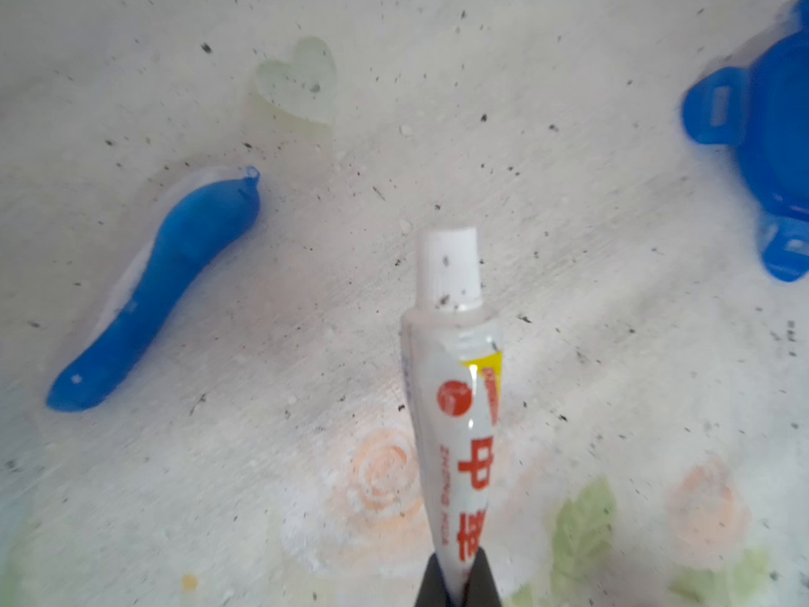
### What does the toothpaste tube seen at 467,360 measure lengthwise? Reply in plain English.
Maybe 64 mm.

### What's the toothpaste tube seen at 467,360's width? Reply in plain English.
Best guess: 16 mm.

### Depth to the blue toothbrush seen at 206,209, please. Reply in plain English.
Looks like 151 mm.

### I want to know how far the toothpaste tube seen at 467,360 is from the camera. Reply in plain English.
Somewhere near 67 mm.

